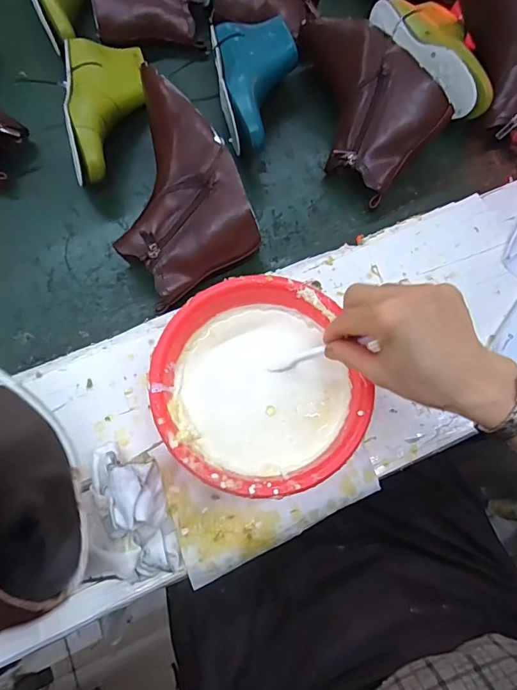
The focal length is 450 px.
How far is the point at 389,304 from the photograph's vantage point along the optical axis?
313 mm

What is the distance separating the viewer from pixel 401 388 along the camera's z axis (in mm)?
328

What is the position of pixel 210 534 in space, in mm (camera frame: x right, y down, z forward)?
(-45, 175, 415)

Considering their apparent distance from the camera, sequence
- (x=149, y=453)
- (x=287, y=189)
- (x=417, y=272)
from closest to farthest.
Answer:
(x=149, y=453), (x=417, y=272), (x=287, y=189)

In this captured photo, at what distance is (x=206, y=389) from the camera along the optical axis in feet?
1.397

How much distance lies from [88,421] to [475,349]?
14.00 inches

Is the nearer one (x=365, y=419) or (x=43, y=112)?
(x=365, y=419)

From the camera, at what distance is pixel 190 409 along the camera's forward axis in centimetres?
41.7

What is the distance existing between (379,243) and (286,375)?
0.662 ft

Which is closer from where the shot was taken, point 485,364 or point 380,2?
point 485,364

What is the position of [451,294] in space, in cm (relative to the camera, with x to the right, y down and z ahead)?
(14.0, -3.7, 32.8)

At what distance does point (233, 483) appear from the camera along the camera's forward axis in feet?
1.198

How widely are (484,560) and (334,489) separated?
0.581 feet

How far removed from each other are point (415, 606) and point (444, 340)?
0.232m

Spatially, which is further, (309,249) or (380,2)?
(380,2)

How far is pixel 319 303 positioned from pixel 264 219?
7.70 inches

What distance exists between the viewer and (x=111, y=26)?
1.979 feet

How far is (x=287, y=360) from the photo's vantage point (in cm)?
43.3

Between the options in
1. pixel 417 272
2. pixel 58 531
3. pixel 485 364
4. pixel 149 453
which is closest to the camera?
pixel 485 364

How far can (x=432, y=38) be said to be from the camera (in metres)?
0.595

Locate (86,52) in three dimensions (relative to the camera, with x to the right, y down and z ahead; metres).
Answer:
(-0.225, -0.382, 0.589)

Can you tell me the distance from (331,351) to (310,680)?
0.858 feet

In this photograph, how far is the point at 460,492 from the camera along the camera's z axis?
1.670ft
